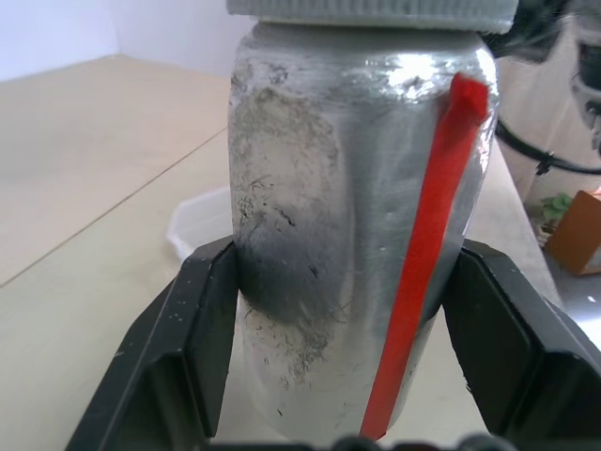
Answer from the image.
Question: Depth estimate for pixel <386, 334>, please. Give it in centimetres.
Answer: 7.8 cm.

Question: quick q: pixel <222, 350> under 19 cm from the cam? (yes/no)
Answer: Yes.

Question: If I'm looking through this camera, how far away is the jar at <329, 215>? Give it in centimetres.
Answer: 6.7 cm.

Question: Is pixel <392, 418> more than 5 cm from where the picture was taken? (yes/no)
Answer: Yes.

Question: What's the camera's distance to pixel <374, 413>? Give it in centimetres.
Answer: 9.4 cm.

